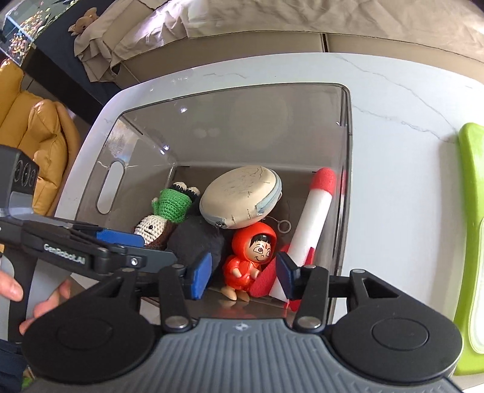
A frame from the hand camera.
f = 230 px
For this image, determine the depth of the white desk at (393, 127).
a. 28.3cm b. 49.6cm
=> a.
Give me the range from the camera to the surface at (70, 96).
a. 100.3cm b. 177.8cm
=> a.
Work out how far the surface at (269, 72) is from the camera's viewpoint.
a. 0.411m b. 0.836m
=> a.
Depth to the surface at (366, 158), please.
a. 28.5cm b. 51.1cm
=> a.
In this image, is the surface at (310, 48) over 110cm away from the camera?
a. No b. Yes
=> a.
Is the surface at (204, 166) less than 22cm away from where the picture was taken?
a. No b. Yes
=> a.
